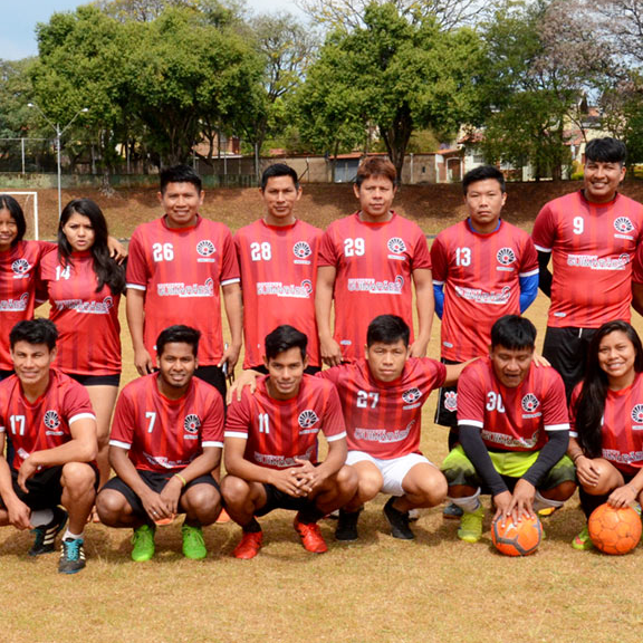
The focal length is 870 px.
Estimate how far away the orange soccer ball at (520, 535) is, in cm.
456.6
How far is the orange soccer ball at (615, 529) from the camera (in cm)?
455.5
